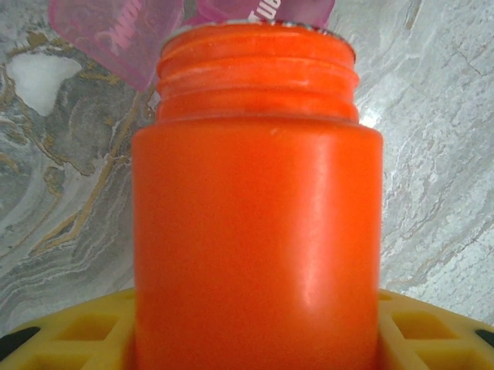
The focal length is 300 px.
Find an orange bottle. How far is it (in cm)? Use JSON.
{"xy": [258, 166], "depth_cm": 5.0}
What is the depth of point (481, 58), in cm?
14.0
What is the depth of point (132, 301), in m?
0.074
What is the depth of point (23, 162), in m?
0.102
